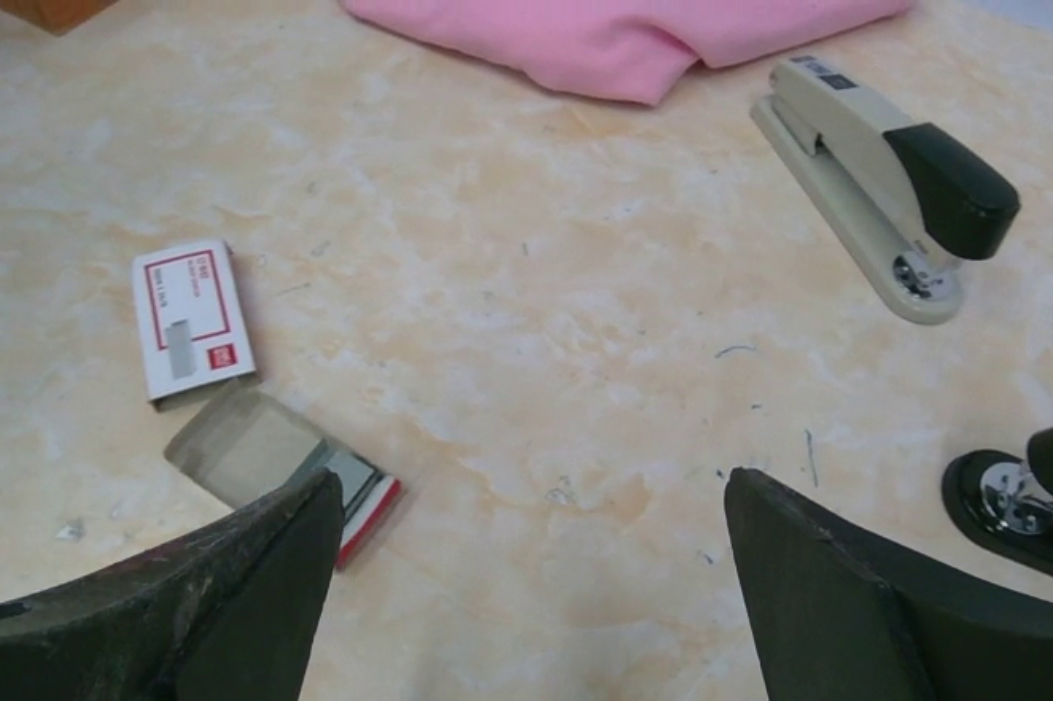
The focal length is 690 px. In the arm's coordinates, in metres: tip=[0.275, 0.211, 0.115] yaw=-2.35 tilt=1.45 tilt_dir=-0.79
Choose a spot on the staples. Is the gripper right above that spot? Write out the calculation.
Staples: at (264, 453)
Spot straight below the gripper: (521, 611)
Error right in the image ≈ -0.097 m
Error up in the image ≈ 0.054 m
Image right, in the arm's axes = (cos(yaw), sin(yaw)) = (cos(-2.35), sin(-2.35)) = (-0.703, -0.711)
Image up, in the arm's axes = (-sin(yaw), cos(yaw)) = (0.711, -0.703)
Move = error right × image right + error up × image up = -0.097 × (-0.703, -0.711) + 0.054 × (0.711, -0.703) = (0.107, 0.031) m
Goal = tip + move = (0.275, 0.211) + (0.107, 0.031) = (0.382, 0.242) m
Length of the move = √(0.107² + 0.031²) = 0.111 m
Lined up (within 0.02 m)? 0.111 ≥ 0.02, so no
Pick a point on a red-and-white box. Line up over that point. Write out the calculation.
Red-and-white box: at (193, 318)
Spot straight below the gripper: (521, 611)
Error right in the image ≈ -0.132 m
Error up in the image ≈ 0.105 m
Image right, in the arm's axes = (cos(yaw), sin(yaw)) = (cos(-2.35), sin(-2.35)) = (-0.703, -0.711)
Image up, in the arm's axes = (-sin(yaw), cos(yaw)) = (0.711, -0.703)
Move = error right × image right + error up × image up = -0.132 × (-0.703, -0.711) + 0.105 × (0.711, -0.703) = (0.167, 0.020) m
Goal = tip + move = (0.275, 0.211) + (0.167, 0.020) = (0.442, 0.231) m
Length of the move = √(0.167² + 0.020²) = 0.168 m
Lined up already (within 0.02 m)? 0.168 ≥ 0.02, so no
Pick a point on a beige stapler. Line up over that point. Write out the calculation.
Beige stapler: at (877, 183)
Spot straight below the gripper: (521, 611)
Error right in the image ≈ 0.154 m
Error up in the image ≈ 0.181 m
Image right, in the arm's axes = (cos(yaw), sin(yaw)) = (cos(-2.35), sin(-2.35)) = (-0.703, -0.711)
Image up, in the arm's axes = (-sin(yaw), cos(yaw)) = (0.711, -0.703)
Move = error right × image right + error up × image up = 0.154 × (-0.703, -0.711) + 0.181 × (0.711, -0.703) = (0.020, -0.237) m
Goal = tip + move = (0.275, 0.211) + (0.020, -0.237) = (0.295, -0.026) m
Length of the move = √(0.020² + (-0.237)²) = 0.238 m
Lined up already (within 0.02 m)? 0.238 ≥ 0.02, so no
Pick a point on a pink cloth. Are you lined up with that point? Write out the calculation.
Pink cloth: at (614, 40)
Spot straight below the gripper: (521, 611)
Error right in the image ≈ 0.038 m
Error up in the image ≈ 0.271 m
Image right, in the arm's axes = (cos(yaw), sin(yaw)) = (cos(-2.35), sin(-2.35)) = (-0.703, -0.711)
Image up, in the arm's axes = (-sin(yaw), cos(yaw)) = (0.711, -0.703)
Move = error right × image right + error up × image up = 0.038 × (-0.703, -0.711) + 0.271 × (0.711, -0.703) = (0.166, -0.218) m
Goal = tip + move = (0.275, 0.211) + (0.166, -0.218) = (0.441, -0.007) m
Length of the move = √(0.166² + (-0.218)²) = 0.274 m
Lined up (within 0.02 m)? 0.274 ≥ 0.02, so no
